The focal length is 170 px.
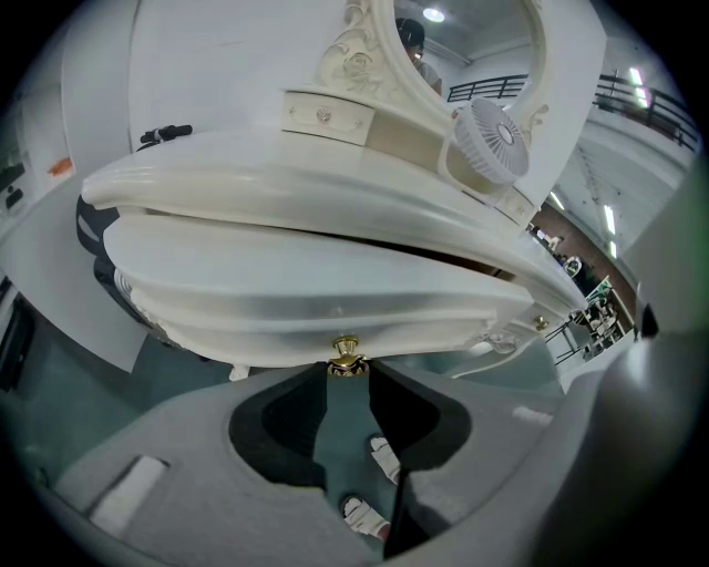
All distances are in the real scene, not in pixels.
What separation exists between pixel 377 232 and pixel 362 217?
1.6 cm

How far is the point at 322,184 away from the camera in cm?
7.3

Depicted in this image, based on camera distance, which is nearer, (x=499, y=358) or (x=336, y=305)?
(x=336, y=305)

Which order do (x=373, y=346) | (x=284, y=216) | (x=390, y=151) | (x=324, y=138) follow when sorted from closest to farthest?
1. (x=284, y=216)
2. (x=373, y=346)
3. (x=324, y=138)
4. (x=390, y=151)

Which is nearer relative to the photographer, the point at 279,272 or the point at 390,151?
the point at 279,272

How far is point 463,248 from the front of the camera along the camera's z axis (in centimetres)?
11.0

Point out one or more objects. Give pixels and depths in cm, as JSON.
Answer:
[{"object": "drawer", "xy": [332, 299], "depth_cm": 9.4}]

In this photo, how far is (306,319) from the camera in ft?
0.325

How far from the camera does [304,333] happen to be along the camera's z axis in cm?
10.7

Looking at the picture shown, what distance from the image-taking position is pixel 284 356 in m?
0.116

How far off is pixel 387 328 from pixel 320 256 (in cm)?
6.9

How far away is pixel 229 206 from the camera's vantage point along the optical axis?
0.070 m

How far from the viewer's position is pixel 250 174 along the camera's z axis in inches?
2.62

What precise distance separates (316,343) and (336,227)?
0.081m

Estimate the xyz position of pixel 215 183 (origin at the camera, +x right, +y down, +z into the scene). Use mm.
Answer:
(-67, -49, 61)

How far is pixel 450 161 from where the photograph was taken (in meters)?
0.207

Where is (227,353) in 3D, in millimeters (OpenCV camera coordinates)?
(-99, 58, 109)

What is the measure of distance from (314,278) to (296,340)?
5.0 cm
